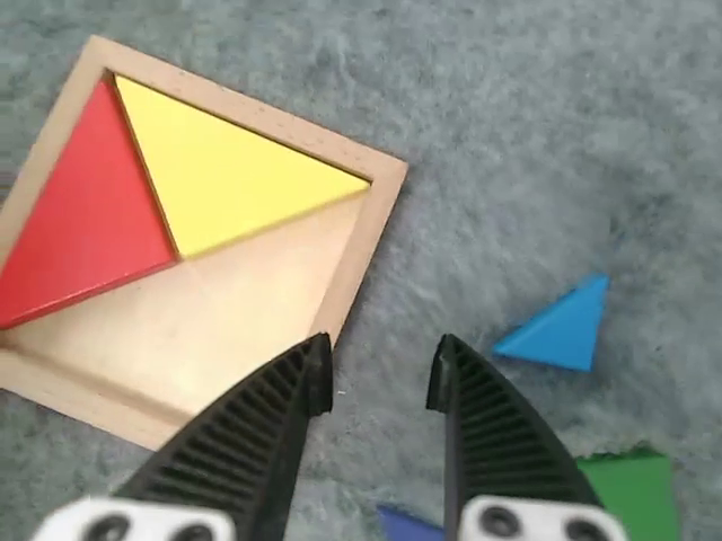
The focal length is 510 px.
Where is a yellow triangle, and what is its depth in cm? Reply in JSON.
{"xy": [227, 183], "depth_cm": 17.9}
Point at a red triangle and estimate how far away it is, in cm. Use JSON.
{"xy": [94, 236], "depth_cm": 16.9}
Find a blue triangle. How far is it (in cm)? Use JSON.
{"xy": [557, 337], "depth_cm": 17.6}
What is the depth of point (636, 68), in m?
0.20
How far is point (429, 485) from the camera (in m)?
0.18
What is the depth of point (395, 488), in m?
0.18
